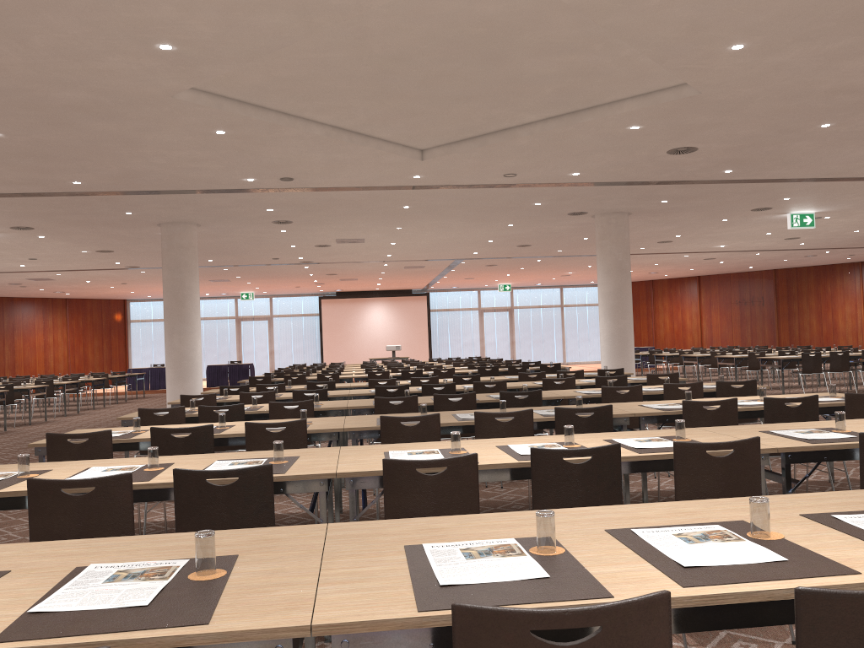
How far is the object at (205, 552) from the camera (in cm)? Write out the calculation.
Endpoints: (204, 529), (206, 575)
True span ~ 12.6 cm
Span in the image = sqrt((206 - 204)**2 + (575 - 529)**2) = 46 px
Focal length ~ 750 px
Distance from the camera = focal length * true span / span in the image = 750 * 12.6 / 46 = 205.4 cm
